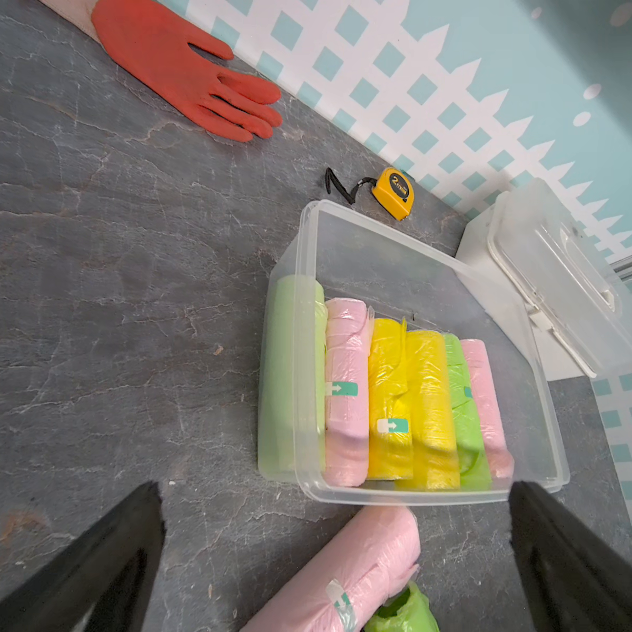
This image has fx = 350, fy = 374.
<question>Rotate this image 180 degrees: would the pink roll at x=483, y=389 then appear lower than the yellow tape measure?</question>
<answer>No</answer>
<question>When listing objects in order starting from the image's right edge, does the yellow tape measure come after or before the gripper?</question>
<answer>Before</answer>
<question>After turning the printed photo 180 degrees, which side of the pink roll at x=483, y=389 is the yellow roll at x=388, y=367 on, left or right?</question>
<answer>Right</answer>
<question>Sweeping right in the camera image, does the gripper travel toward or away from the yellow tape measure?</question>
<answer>Toward</answer>
